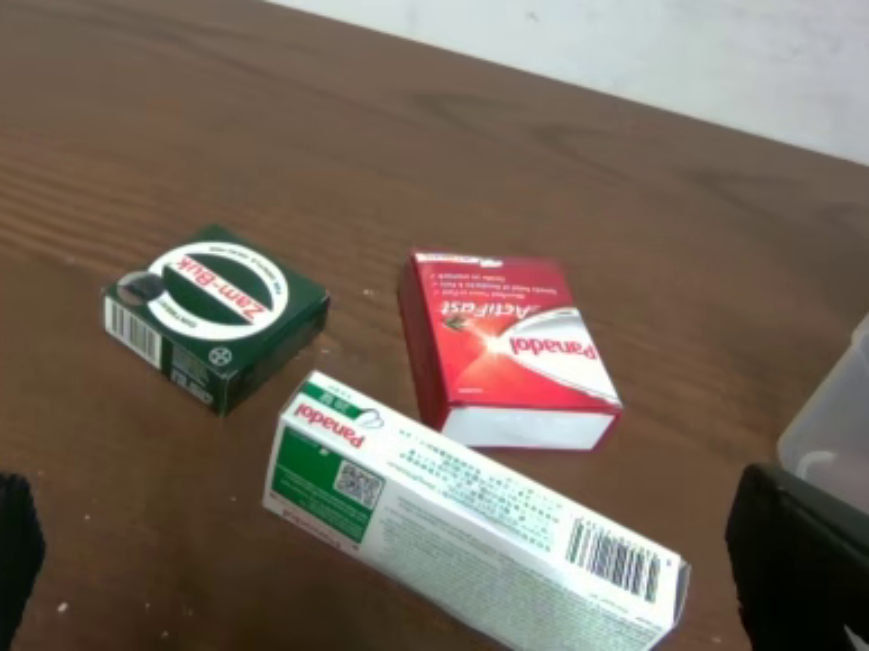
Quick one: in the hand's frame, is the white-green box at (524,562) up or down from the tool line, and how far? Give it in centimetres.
down 9.3 cm
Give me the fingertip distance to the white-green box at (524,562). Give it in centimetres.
12.5 cm
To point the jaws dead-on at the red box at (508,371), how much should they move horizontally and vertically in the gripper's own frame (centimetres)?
right 5.4 cm / down 9.4 cm
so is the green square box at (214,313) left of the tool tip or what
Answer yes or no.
yes
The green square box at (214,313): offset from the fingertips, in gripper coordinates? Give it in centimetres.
left 5.8 cm / down 7.3 cm / forward 16.9 cm
